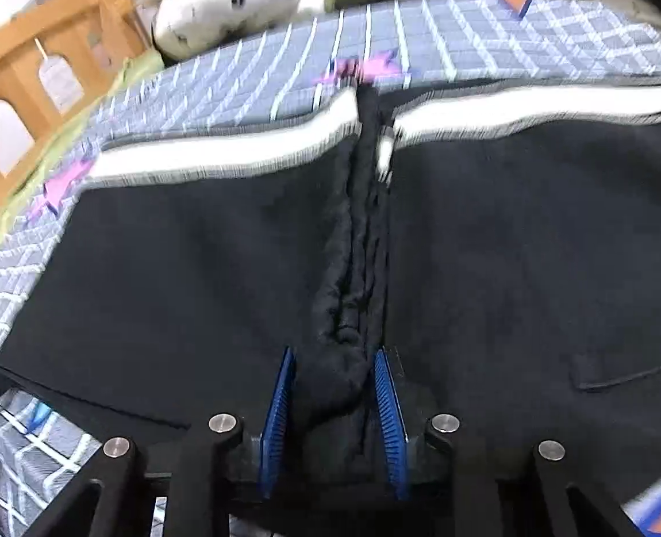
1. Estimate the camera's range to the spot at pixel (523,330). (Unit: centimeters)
Depth: 12.1 centimeters.
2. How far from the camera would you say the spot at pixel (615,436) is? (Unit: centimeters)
Approximately 8.3 centimeters.
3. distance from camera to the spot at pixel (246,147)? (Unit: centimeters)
Estimated at 23.1 centimeters.
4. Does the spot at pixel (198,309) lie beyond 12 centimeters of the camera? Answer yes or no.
yes
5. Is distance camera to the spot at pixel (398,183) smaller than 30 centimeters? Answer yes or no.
yes
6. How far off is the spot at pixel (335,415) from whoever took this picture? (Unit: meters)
0.111 meters, roughly.
